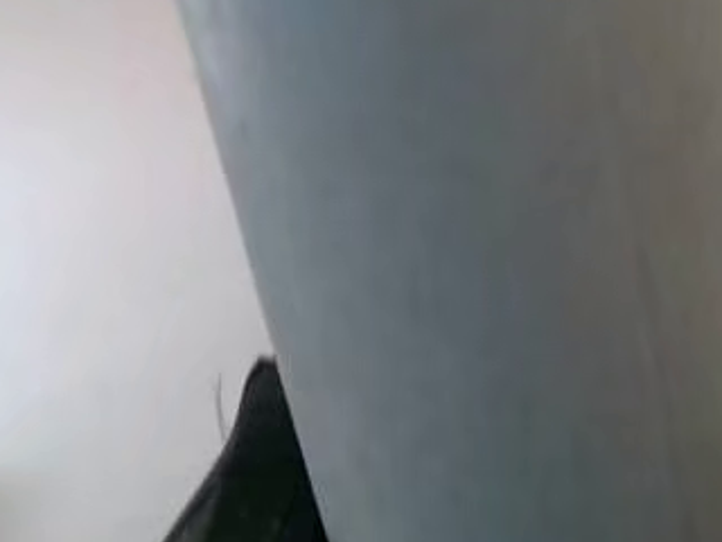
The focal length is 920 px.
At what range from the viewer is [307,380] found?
0.203 ft

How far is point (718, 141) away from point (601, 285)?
1.2cm

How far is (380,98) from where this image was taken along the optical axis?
0.052 m

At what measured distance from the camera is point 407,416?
56 mm

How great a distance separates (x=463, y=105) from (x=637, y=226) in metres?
0.012

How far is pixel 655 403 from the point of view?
0.176 ft

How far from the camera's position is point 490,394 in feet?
0.175

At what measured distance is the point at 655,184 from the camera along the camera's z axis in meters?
0.052

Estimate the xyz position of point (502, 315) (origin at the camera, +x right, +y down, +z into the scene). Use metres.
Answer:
(0.008, 0.002, 0.052)

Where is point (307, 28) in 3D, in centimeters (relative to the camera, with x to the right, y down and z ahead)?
(-0.3, -1.4, 5.3)

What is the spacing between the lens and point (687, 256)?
0.053 m

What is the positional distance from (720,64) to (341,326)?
1.11 inches

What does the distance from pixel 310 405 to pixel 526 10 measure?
2.9 cm

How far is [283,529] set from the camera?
0.065m

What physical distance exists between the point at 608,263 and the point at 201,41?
3.0 centimetres

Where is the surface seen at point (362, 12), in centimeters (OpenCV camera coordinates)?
(0.0, -1.4, 5.1)

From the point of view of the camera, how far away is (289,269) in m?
0.060
